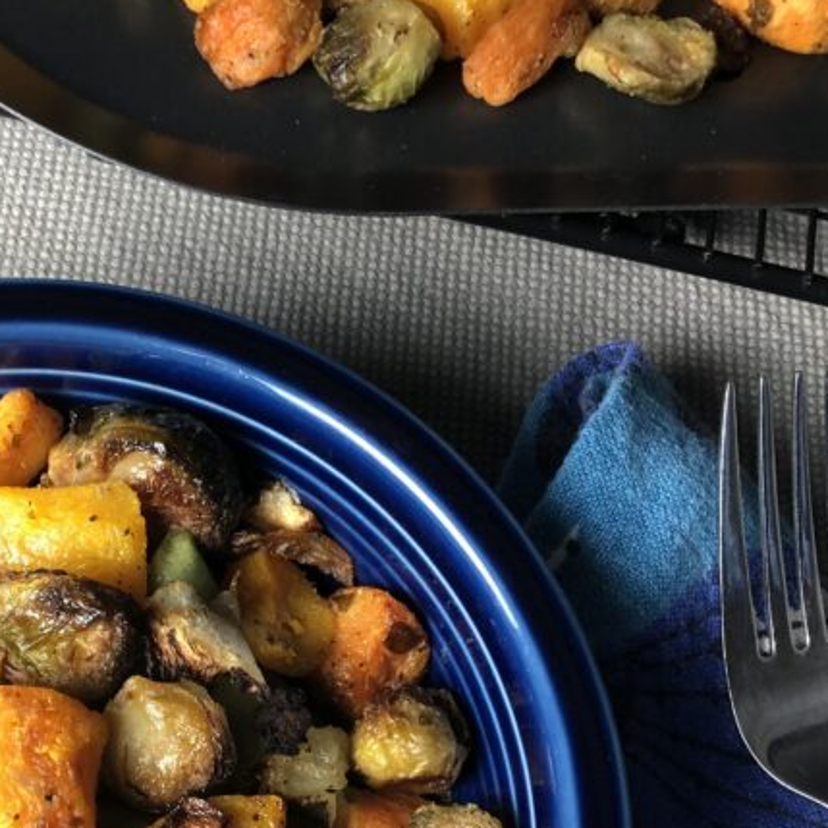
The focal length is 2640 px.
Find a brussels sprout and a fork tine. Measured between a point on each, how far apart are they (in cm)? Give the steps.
Brussels sprout: pixel (53, 630), depth ≈ 41.9 cm
Fork tine: pixel (732, 545), depth ≈ 45.4 cm
Offset across the image ≈ 11.6 cm
Depth offset = 45.4 - 41.9 = 3.5 cm
Total distance = √(offset across the image² + depth offset²) = √(11.6² + 3.5²) = 12.1 cm
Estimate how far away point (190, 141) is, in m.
0.509
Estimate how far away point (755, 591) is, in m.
0.458
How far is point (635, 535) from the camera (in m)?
0.466
